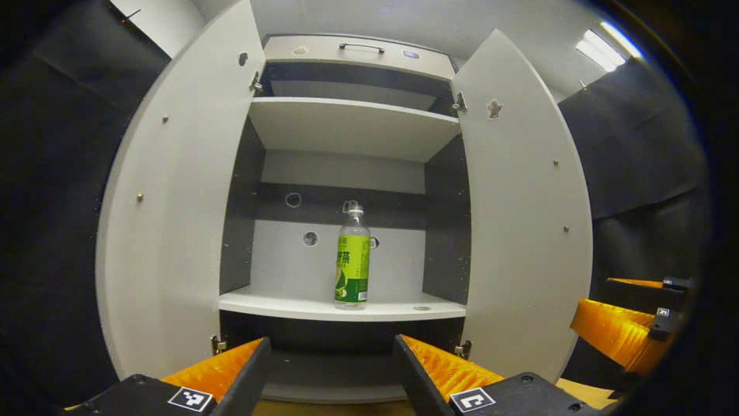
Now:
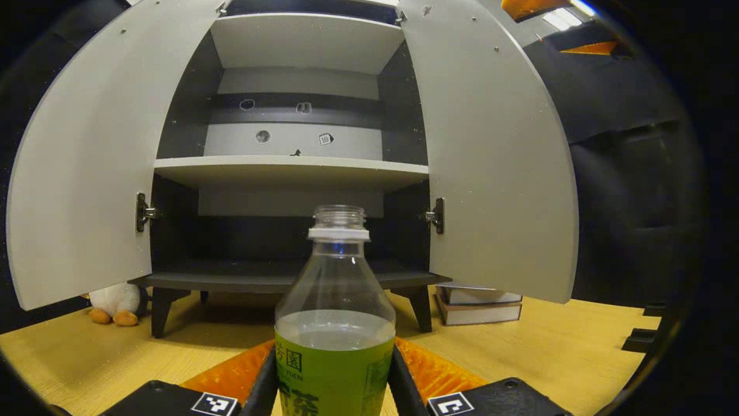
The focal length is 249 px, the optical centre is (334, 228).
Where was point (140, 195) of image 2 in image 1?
[213, 338]
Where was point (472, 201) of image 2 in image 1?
[493, 353]
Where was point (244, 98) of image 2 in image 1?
[289, 191]
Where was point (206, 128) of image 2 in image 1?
[253, 225]
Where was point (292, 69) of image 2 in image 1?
[338, 157]
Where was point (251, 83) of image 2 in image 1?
[296, 173]
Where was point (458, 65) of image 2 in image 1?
[517, 215]
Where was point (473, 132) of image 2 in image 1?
[511, 297]
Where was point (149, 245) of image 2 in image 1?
hidden
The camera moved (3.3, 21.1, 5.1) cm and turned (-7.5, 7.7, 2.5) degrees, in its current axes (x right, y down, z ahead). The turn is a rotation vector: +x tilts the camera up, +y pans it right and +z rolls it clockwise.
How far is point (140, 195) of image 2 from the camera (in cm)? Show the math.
In image 1: (213, 338)
Lens distortion: too large to triangulate
Depth by eye ≈ 25.6 cm
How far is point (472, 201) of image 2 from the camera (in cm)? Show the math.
In image 1: (493, 353)
Lens distortion: too large to triangulate
Depth by eye ≈ 29.3 cm
